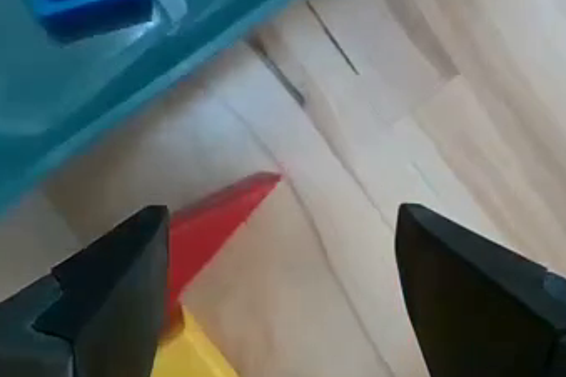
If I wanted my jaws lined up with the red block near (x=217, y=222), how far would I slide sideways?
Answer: Probably 1.3 centimeters left.
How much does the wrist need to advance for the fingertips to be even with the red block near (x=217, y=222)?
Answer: About 2.3 centimeters, forward only.
